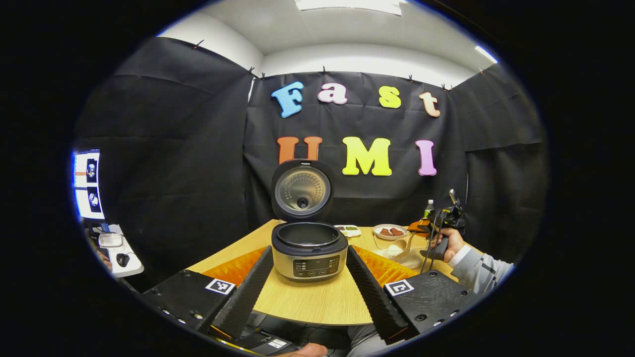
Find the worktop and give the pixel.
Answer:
[307, 302]

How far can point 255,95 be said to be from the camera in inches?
40.84

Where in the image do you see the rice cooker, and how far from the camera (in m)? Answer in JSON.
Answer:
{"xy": [308, 250], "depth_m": 0.370}

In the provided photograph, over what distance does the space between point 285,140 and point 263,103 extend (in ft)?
1.36

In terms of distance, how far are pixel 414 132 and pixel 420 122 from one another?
4.49 inches

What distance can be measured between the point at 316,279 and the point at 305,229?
21.0 cm

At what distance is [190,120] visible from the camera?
0.64 m

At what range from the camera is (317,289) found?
1.148ft

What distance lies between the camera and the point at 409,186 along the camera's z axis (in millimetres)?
939

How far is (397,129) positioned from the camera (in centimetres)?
97.0

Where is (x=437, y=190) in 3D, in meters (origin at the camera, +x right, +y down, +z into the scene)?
(0.836, 0.069, 0.857)

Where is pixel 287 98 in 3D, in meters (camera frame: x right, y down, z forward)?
(-0.223, -0.739, 1.063)

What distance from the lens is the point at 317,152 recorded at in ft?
3.44

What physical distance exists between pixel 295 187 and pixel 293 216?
0.394 ft

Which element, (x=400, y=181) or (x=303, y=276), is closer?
(x=303, y=276)

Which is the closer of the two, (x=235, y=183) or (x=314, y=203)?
(x=314, y=203)

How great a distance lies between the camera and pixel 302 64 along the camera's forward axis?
1.10 m

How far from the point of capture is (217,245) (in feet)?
2.73

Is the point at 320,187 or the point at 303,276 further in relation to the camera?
the point at 320,187
